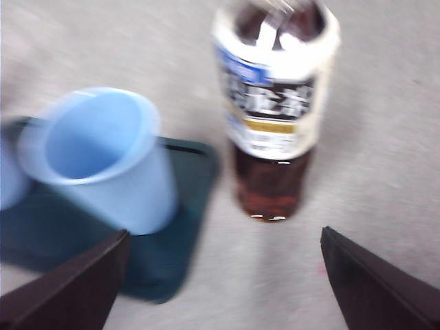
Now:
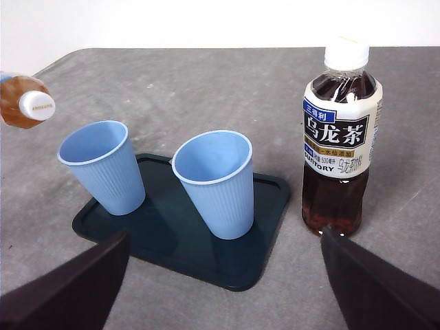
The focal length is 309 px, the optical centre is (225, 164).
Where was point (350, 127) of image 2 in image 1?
[291, 91]
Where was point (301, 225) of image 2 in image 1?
[232, 206]
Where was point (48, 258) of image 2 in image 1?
out of view
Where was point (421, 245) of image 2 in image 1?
[371, 219]
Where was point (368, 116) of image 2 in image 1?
[319, 74]
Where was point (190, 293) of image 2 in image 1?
hidden
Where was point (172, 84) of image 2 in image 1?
[60, 13]
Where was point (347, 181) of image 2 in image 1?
[289, 161]
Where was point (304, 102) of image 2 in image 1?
[222, 49]
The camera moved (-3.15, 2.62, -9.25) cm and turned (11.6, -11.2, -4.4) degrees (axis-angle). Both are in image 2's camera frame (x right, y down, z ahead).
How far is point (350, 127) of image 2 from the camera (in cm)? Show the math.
Same point in image 1: (291, 91)
Lens distortion: small
With the camera's turn undone = (291, 91) rotated by (-11.6, 11.2, 4.4) degrees = (359, 160)
Shift in y = 160 - 127 = 33 px
Pixels from centre = 160 - 164 = -4 px
Depth = (focal length * move down - pixels from centre * move ahead) / shift = (309 * 2.62 - (-4) * (-9.25)) / 33 = (809.58 - 37) / 33 = 772.58 / 33 = 23.4 cm
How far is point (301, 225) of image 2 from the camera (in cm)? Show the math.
Same point in image 1: (232, 206)
Lens distortion: small
With the camera's turn undone = (232, 206) rotated by (-11.6, 11.2, 4.4) degrees = (290, 277)
Shift in y = 277 - 225 = 52 px
Pixels from centre = 277 - 164 = 113 px
Depth = (focal length * move down - pixels from centre * move ahead) / shift = (309 * 2.62 - 113 * (-9.25)) / 52 = (809.58 - (-1045.25)) / 52 = 1854.83 / 52 = 35.7 cm
